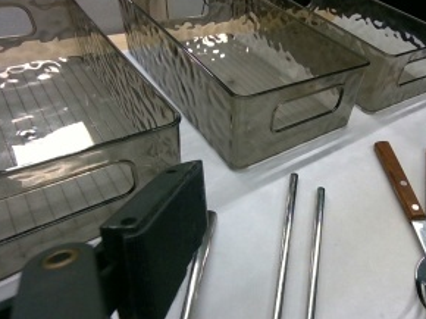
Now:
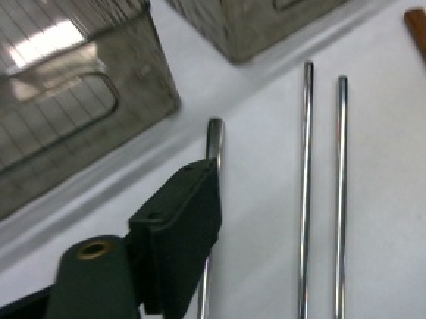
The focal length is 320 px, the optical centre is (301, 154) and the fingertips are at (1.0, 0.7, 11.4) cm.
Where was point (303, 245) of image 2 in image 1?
out of view
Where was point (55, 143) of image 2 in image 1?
[67, 217]
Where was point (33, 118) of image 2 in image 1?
[54, 194]
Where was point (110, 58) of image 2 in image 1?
[139, 152]
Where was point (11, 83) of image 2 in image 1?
[54, 163]
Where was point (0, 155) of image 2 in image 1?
[15, 223]
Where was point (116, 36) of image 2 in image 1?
[148, 137]
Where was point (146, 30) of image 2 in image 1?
[172, 135]
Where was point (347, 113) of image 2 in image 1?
[323, 217]
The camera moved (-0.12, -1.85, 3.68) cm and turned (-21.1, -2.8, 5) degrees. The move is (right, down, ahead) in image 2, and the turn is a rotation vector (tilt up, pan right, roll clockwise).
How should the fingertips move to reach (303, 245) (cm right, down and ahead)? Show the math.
In image 1: out of view, so can't triangulate
Depth by eye ~ 17.6 cm
Right of the camera = (x - centre x) * depth / focal length = (303 - 301) * 17.6 / 320 = 0.1 cm
Down from the camera = (y - centre y) * depth / focal length = (245 - 154) * 17.6 / 320 = 5.0 cm
From the fingertips = (right, down, depth) - fingertips = (0.1, 5.0, 17.6) - (1.0, 0.7, 11.4) = (-0.9, 4.3, 6.2) cm
Would the fingertips close on that exact spot? no
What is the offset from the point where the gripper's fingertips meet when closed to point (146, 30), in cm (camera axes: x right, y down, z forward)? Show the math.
In image 1: (172, 135)
Lens distortion: small
Without the rotation = (172, 135) rotated by (21.1, 2.8, -5) degrees = (173, 22)
Shift in x = 173 - 146 = 27 px
Pixels from centre = 173 - 301 = -128 px
Depth = (focal length * move right - pixels from centre * move ahead) / shift = (320 * (-0.12) - (-128) * 3.68) / 27 = (-38.4 - (-471.04)) / 27 = 432.64 / 27 = 16.0 cm
Right of the camera = (x - centre x) * depth / focal length = (146 - 301) * 16.0 / 320 = -7.8 cm
Down from the camera = (y - centre y) * depth / focal length = (30 - 154) * 16.0 / 320 = -6.2 cm
From the fingertips = (right, down, depth) - fingertips = (-7.8, -6.2, 16.0) - (1.0, 0.7, 11.4) = (-8.8, -6.9, 4.6) cm
Would the fingertips close on that exact spot? no
